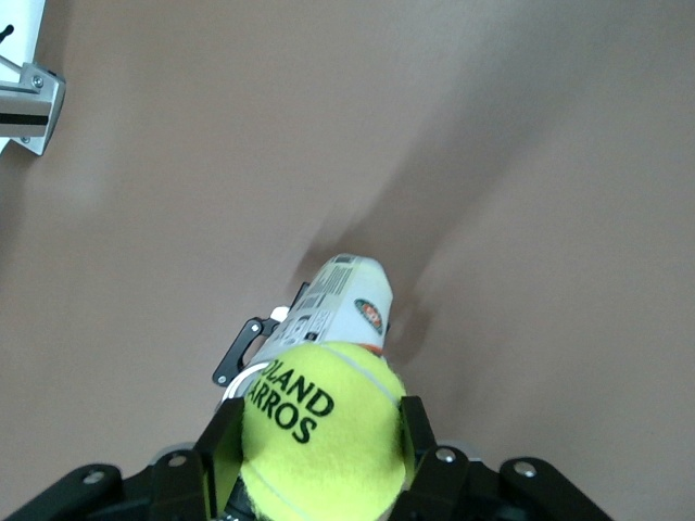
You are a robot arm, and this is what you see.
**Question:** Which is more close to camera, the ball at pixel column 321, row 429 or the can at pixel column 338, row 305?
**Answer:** Between the ball at pixel column 321, row 429 and the can at pixel column 338, row 305, the lens is nearest to the ball.

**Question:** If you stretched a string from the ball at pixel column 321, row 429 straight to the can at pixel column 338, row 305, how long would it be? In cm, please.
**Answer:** The distance from the ball at pixel column 321, row 429 to the can at pixel column 338, row 305 is 13.7 centimeters.

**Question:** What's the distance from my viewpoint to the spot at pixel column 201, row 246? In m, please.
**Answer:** The depth of the spot at pixel column 201, row 246 is 0.426 meters.

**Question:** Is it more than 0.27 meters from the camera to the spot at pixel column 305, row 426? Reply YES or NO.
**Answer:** NO.

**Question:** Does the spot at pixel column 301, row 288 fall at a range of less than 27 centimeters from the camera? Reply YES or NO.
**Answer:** NO.

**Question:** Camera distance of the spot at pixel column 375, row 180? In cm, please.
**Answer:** Measured from the camera, the spot at pixel column 375, row 180 is 38.0 centimeters away.

